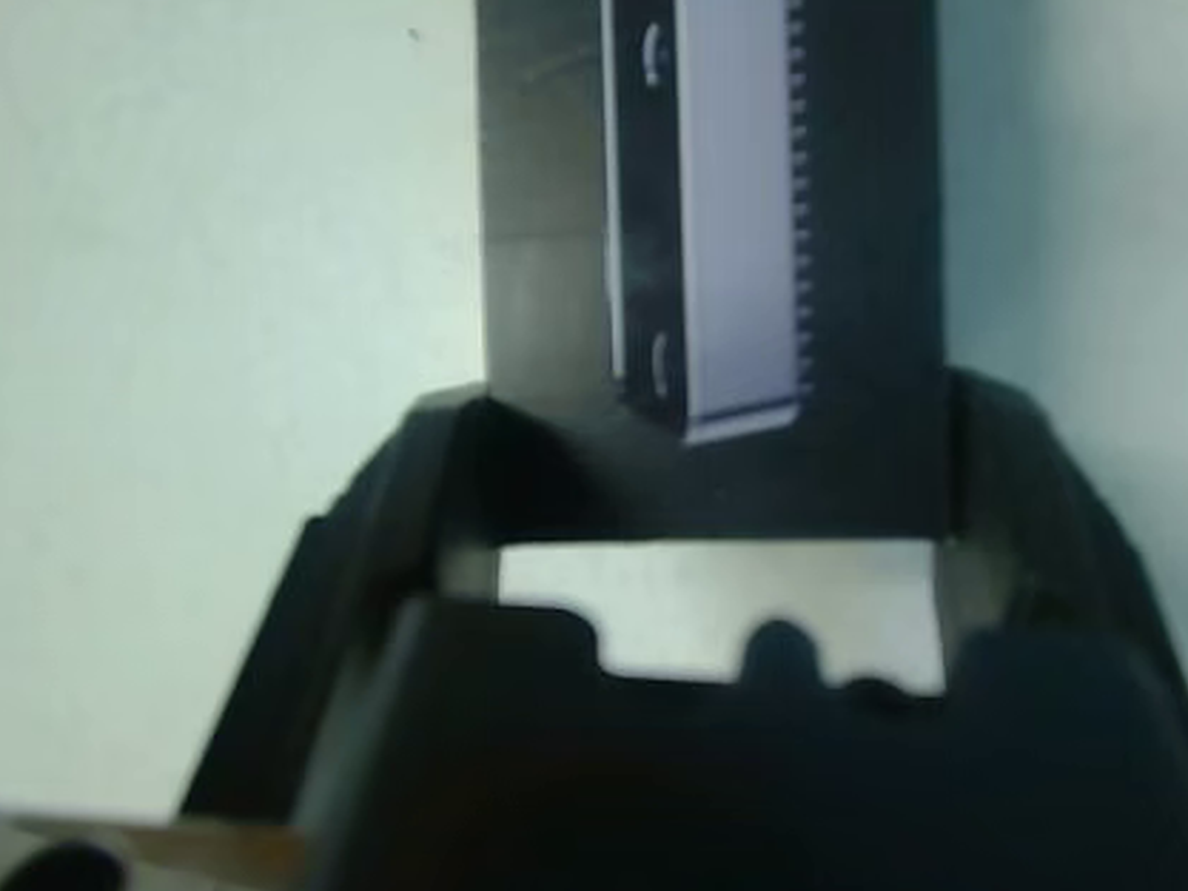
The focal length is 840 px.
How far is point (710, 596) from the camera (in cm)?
14.1
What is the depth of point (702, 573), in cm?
14.1
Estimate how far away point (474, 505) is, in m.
0.098
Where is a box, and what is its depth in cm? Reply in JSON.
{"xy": [707, 18], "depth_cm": 10.0}
